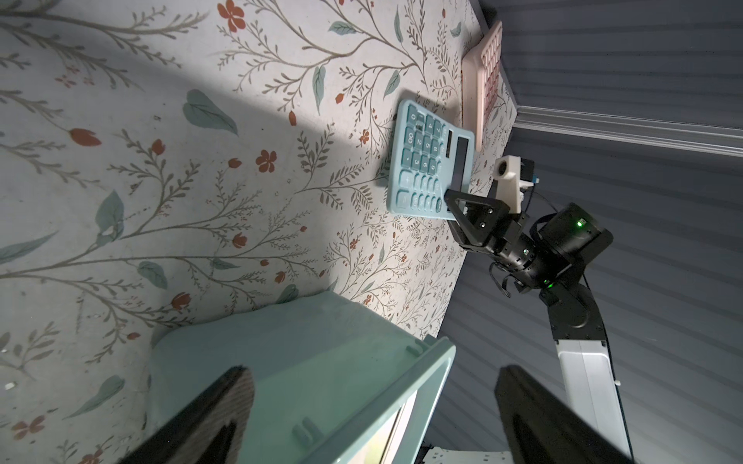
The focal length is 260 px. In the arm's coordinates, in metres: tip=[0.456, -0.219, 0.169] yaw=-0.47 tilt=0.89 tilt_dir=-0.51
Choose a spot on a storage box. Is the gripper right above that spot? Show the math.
Storage box: pixel (322, 361)
Where the gripper would land: (201, 241)
Gap right in the image ~ 0.022 m
Gap up in the image ~ -0.065 m
Image right, in the arm's axes = (cos(yaw), sin(yaw)) = (cos(-0.47), sin(-0.47)) = (0.892, -0.453)
Image up, in the arm's axes = (-sin(yaw), cos(yaw)) = (0.453, 0.892)
Move = gap right * image right + gap up * image up = 0.022 * (0.892, -0.453) + (-0.065) * (0.453, 0.892) = (-0.010, -0.068) m
Goal = tip + move = (0.456, -0.219) + (-0.010, -0.068) = (0.446, -0.287) m
Distance to move = sqrt((-0.010)**2 + (-0.068)**2) = 0.069 m
Lined up (within 0.02 m)? 0.069 >= 0.02, so no
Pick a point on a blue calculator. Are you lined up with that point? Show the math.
Blue calculator: pixel (422, 161)
Where the gripper would land: (201, 241)
Gap right in the image ~ 0.242 m
Gap up in the image ~ 0.007 m
Image right, in the arm's axes = (cos(yaw), sin(yaw)) = (cos(-0.47), sin(-0.47)) = (0.892, -0.453)
Image up, in the arm's axes = (-sin(yaw), cos(yaw)) = (0.453, 0.892)
Move = gap right * image right + gap up * image up = 0.242 * (0.892, -0.453) + 0.007 * (0.453, 0.892) = (0.219, -0.103) m
Goal = tip + move = (0.456, -0.219) + (0.219, -0.103) = (0.675, -0.322) m
Distance to move = sqrt(0.219**2 + (-0.103)**2) = 0.242 m
Lined up (within 0.02 m)? 0.242 >= 0.02, so no
